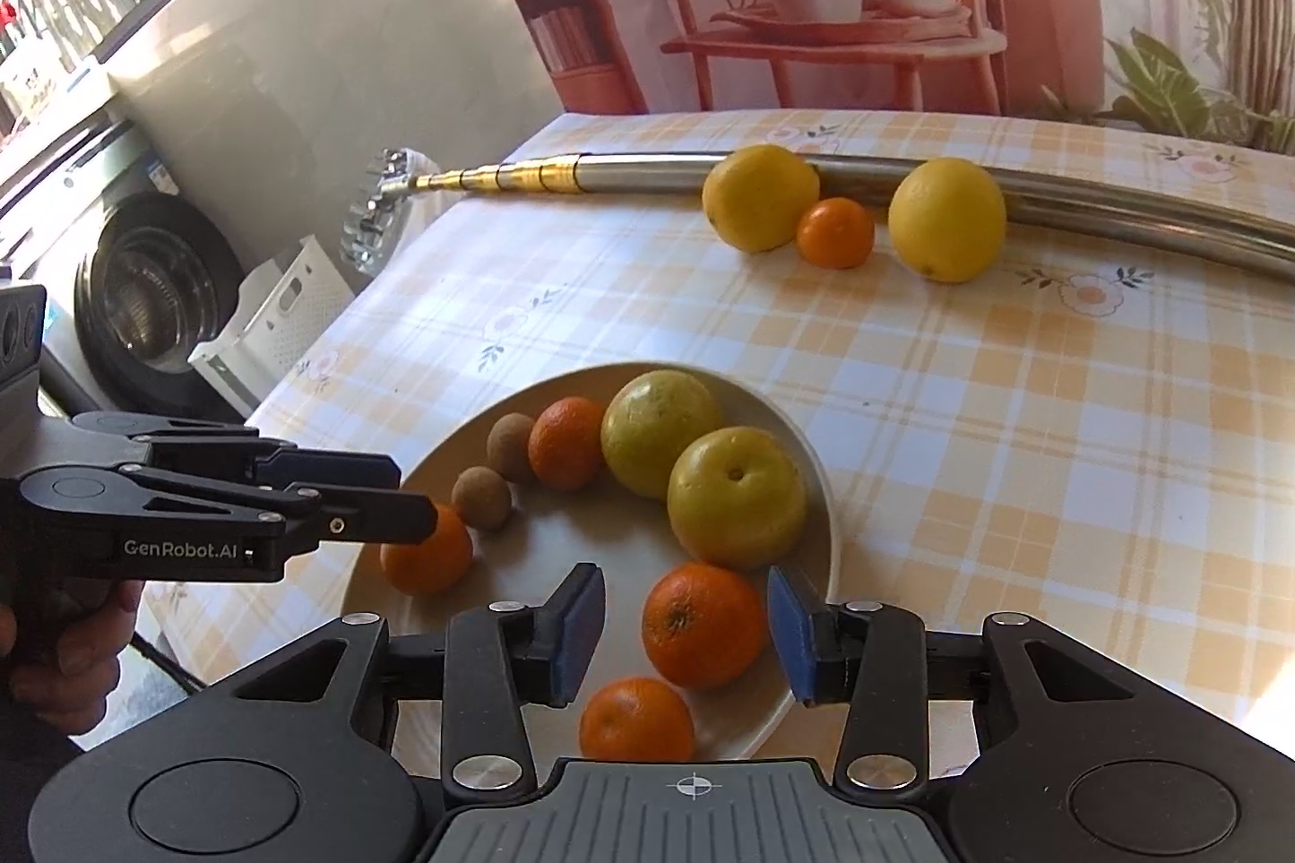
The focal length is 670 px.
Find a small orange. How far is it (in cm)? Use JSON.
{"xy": [836, 232], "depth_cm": 31.0}
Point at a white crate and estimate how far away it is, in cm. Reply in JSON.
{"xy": [279, 313], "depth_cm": 104.3}
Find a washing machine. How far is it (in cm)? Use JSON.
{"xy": [144, 295], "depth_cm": 113.2}
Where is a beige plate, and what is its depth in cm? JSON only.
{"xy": [825, 511], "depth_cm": 20.5}
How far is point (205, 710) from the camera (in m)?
0.056
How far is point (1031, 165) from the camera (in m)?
0.343
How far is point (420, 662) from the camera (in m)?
0.085
